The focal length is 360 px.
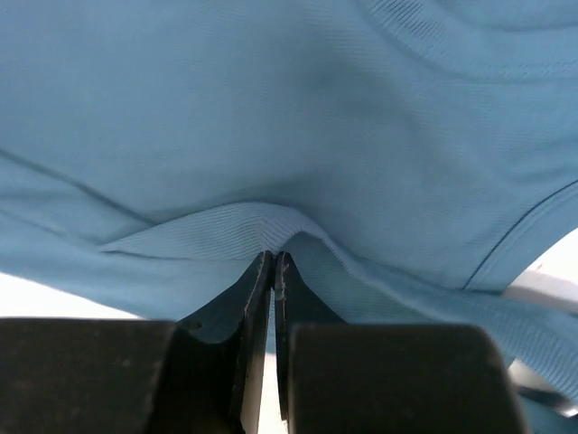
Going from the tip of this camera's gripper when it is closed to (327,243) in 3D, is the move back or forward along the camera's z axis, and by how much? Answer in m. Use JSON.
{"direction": "forward", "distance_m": 0.024}

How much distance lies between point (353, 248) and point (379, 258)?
1.4 cm

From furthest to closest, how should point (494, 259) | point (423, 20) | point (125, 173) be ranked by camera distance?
1. point (125, 173)
2. point (494, 259)
3. point (423, 20)

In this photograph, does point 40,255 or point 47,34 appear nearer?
point 47,34

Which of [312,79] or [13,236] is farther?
[13,236]

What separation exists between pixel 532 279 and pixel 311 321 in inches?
5.86

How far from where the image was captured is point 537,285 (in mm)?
173

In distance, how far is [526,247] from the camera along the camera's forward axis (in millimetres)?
168

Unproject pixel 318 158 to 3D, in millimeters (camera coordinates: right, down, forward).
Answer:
(14, -31, 173)

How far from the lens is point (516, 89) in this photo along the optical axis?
0.148 m

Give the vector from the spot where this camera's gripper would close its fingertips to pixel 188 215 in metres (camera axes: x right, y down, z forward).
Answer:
(-0.048, -0.020, 0.039)

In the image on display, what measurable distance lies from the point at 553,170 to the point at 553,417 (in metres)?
0.123

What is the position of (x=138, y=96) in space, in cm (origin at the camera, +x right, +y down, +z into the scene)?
(-7.7, -6.4, 18.0)

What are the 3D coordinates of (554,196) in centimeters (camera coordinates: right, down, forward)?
(12.0, -1.2, 15.8)

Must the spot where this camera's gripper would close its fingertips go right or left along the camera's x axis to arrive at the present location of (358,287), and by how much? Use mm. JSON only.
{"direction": "right", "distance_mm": 42}

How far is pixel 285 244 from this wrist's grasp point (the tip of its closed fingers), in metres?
0.036

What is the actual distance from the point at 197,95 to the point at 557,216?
18.0 cm

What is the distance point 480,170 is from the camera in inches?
6.31

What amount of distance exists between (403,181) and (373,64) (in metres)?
0.055

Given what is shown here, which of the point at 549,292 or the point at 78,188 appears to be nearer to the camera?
the point at 549,292

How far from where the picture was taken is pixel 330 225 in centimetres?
18.2

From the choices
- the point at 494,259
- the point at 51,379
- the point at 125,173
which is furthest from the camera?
the point at 125,173

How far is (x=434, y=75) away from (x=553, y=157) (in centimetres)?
6.4

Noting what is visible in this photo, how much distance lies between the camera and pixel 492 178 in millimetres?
160

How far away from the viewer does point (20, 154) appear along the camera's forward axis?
0.670 ft

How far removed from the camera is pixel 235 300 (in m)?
0.092

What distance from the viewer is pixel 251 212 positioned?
175 mm
